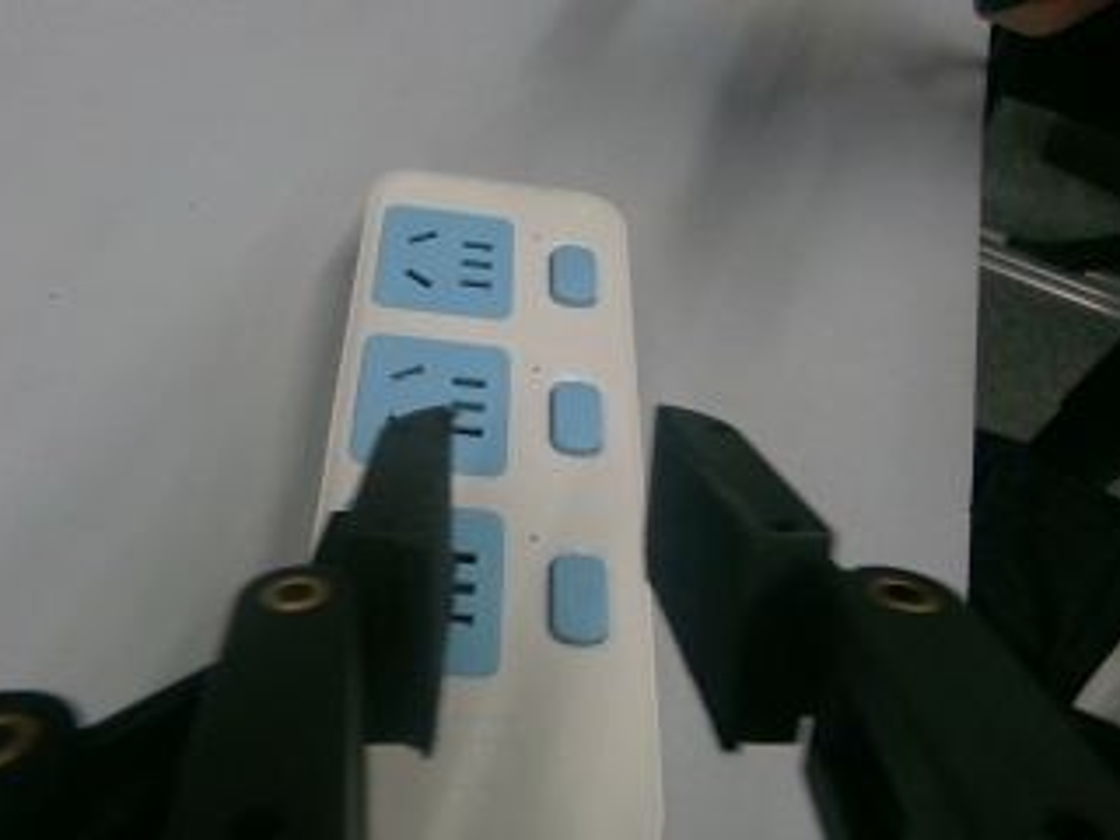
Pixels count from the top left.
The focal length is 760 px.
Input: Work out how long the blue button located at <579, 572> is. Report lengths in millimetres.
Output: ~18 millimetres
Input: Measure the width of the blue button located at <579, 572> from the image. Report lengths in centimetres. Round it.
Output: ~1 centimetre
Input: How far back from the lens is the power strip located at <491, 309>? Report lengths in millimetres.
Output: ~187 millimetres
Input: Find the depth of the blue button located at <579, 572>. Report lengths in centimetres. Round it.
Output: ~16 centimetres
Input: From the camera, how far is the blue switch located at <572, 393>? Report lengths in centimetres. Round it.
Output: ~18 centimetres
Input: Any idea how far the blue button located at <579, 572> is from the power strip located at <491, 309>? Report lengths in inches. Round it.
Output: ~3 inches
